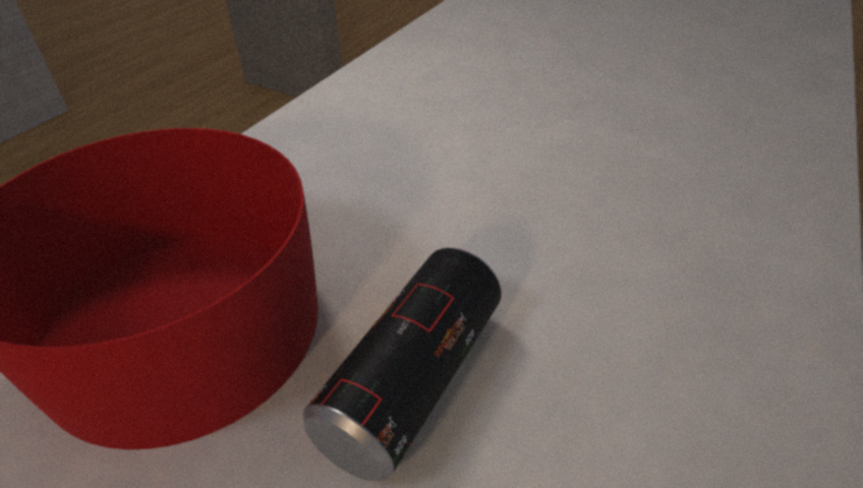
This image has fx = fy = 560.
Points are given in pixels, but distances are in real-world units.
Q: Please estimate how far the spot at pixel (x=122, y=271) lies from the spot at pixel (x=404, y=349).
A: 23.3cm
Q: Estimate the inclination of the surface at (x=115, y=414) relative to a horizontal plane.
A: 87°
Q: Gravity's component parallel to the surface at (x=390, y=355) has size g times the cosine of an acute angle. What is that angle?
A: 86°
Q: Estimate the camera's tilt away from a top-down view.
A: 48°
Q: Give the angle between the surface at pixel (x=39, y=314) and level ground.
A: 86°
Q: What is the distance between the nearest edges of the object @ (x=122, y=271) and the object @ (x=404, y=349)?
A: 3.6cm
